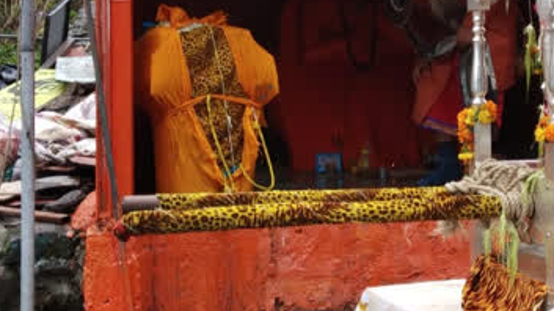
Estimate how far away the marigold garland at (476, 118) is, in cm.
260.9
